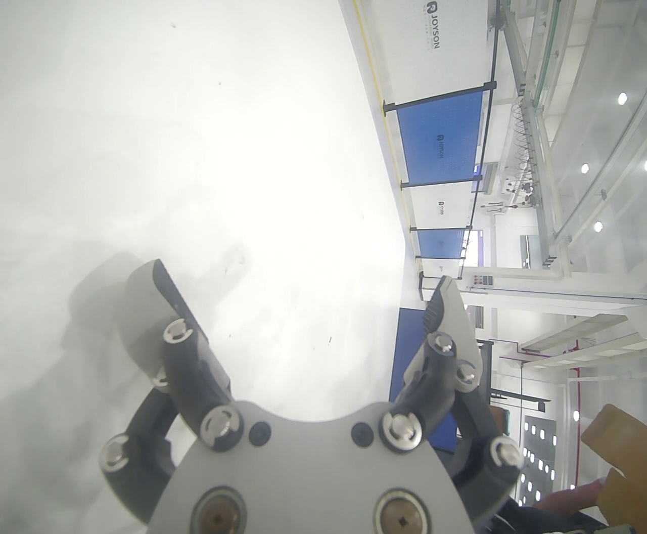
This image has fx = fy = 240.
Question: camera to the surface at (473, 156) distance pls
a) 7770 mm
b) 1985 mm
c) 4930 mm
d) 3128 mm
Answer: d

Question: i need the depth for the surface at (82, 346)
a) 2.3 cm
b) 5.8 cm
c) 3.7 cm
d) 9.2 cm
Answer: d

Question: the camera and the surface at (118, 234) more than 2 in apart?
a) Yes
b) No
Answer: a

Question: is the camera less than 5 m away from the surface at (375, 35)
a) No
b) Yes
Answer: b

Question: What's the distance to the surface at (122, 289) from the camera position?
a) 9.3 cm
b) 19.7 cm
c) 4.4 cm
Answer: a

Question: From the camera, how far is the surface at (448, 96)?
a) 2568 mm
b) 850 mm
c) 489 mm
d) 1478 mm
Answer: a

